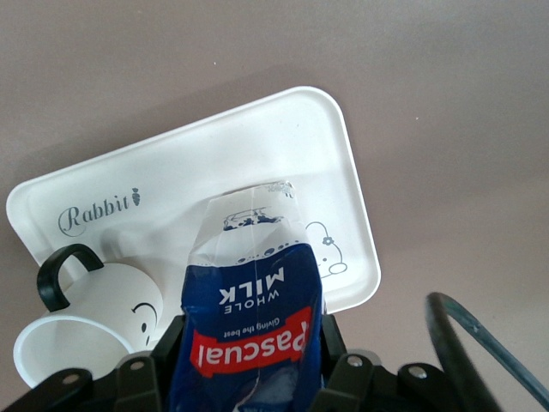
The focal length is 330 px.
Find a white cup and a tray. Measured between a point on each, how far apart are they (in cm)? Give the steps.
White cup: at (104, 321), depth: about 24.6 cm
Tray: at (132, 202), depth: about 29.5 cm
Gap across the image: about 9.0 cm
Depth gap = 29.5 - 24.6 = 4.9 cm
Straight-line distance = sqrt(gap across the image^2 + depth gap^2) = sqrt(9.0^2 + 4.9^2) = 10.2 cm
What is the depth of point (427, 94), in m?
0.272
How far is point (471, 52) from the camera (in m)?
0.261
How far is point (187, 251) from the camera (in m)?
0.313
